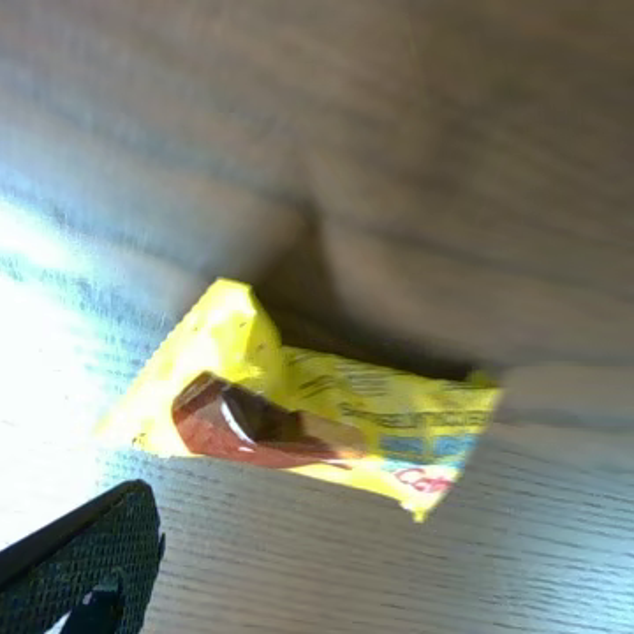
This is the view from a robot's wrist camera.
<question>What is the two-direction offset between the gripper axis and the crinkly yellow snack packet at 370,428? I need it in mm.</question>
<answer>9mm left and 25mm down</answer>
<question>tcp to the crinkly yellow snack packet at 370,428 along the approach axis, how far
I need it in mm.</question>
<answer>61mm</answer>
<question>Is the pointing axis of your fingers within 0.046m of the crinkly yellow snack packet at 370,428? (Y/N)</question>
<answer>Y</answer>
